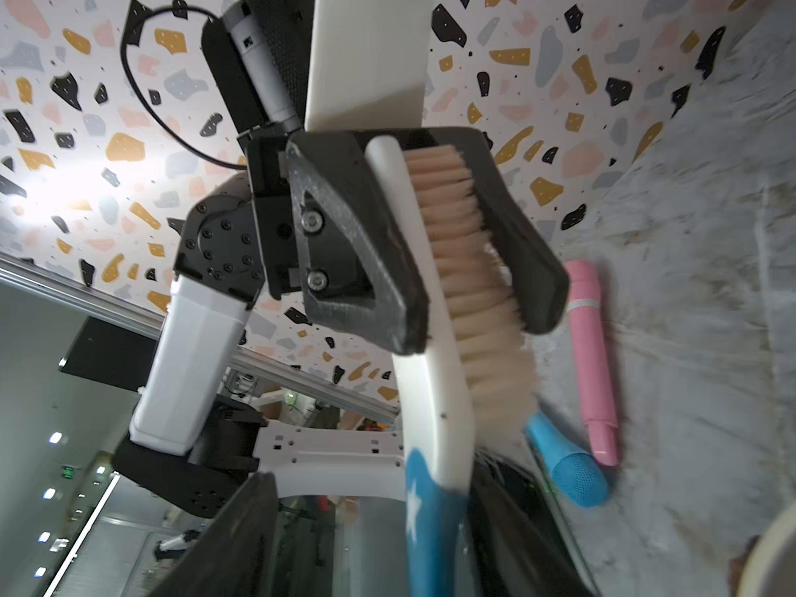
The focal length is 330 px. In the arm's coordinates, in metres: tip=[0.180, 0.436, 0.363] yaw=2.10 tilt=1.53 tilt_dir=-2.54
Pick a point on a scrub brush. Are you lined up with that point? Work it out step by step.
Scrub brush: at (432, 361)
Spot straight below the gripper: right of the image
Offset right in the image ≈ 0.044 m, after correcting for the viewing angle (in raw pixels, the point is left of the landing spot)
Offset up in the image ≈ 0.001 m
Image right, in the arm's axes = (cos(yaw), sin(yaw)) = (cos(2.10), sin(2.10)) = (-0.505, 0.863)
Image up, in the arm's axes = (-sin(yaw), cos(yaw)) = (-0.863, -0.505)
Move = offset right · image right + offset up · image up = 0.044 · (-0.505, 0.863) + 0.001 · (-0.863, -0.505) = (-0.023, 0.037) m
Goal = tip + move = (0.180, 0.436) + (-0.023, 0.037) = (0.157, 0.473) m
Length of the move = √((-0.023)² + 0.037²) = 0.044 m
Lined up (within 0.02 m)? 0.044 ≥ 0.02, so no
